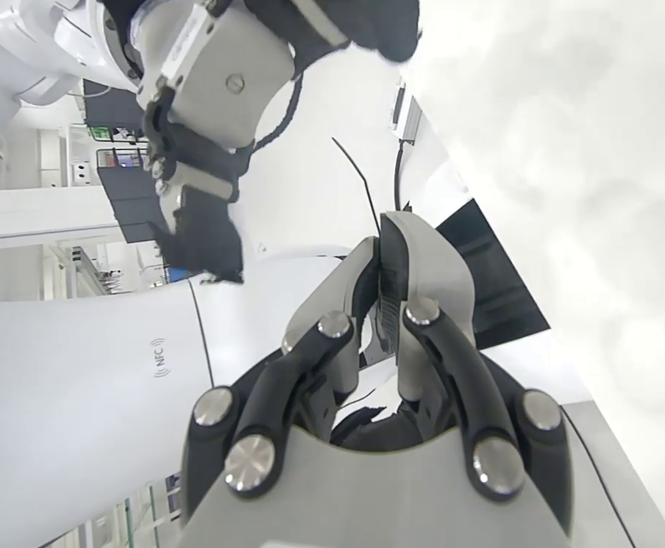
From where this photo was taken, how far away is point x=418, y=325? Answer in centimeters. ~7.8 centimeters
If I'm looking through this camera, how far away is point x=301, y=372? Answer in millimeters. ~77 millimeters
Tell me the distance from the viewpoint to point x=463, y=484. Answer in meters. ~0.058 meters
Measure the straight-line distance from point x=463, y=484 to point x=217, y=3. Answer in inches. ~6.9 inches
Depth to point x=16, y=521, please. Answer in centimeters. ~33.0 centimeters
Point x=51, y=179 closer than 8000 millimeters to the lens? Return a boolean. true
